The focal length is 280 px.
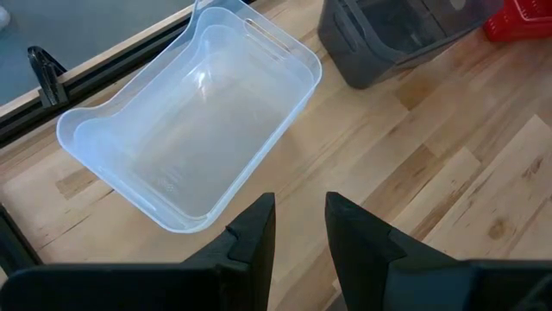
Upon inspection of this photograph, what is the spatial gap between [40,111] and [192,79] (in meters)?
0.174

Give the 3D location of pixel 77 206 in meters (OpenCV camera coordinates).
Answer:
(-0.225, 0.053, 0.310)

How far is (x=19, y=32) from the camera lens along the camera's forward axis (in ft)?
4.026

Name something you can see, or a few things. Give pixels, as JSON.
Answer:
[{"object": "clear basket", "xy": [194, 148]}]

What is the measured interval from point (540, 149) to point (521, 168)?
5.2cm

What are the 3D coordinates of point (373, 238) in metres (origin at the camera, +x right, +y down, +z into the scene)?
(0.023, 0.020, 0.068)

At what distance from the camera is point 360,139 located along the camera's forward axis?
38.1 cm

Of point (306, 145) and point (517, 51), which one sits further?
point (517, 51)

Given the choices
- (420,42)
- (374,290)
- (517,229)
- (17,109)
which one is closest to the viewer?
(374,290)

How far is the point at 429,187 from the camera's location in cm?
37.9

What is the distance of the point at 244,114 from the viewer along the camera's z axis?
0.366m

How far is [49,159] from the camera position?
317 mm

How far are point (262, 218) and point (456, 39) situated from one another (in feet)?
1.264

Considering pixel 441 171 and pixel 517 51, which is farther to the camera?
pixel 517 51

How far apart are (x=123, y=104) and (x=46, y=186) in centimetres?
12.5

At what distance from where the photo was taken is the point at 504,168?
404 mm

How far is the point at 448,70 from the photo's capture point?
43.2 cm

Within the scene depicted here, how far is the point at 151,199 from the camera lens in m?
0.323
